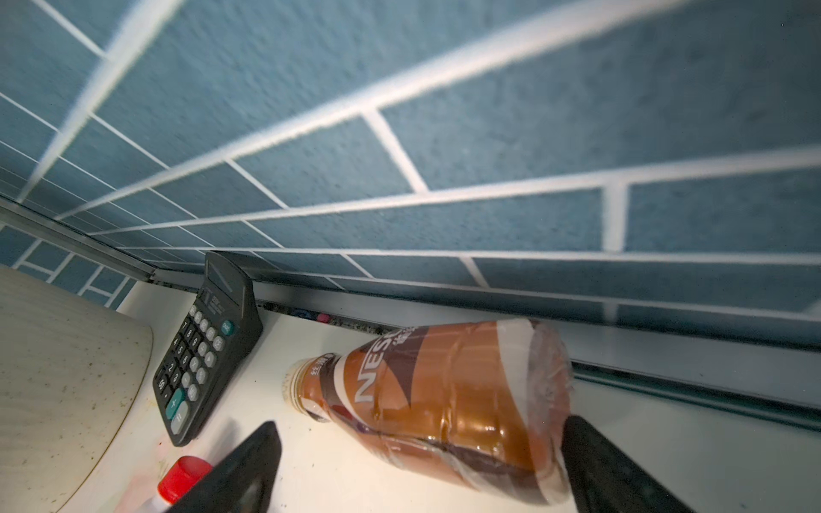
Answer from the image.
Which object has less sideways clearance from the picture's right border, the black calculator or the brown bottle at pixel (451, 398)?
the brown bottle
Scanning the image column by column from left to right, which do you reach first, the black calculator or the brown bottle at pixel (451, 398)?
the black calculator
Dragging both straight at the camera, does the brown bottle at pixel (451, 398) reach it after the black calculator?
no
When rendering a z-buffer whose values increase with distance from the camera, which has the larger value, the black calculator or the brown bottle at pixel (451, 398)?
the black calculator
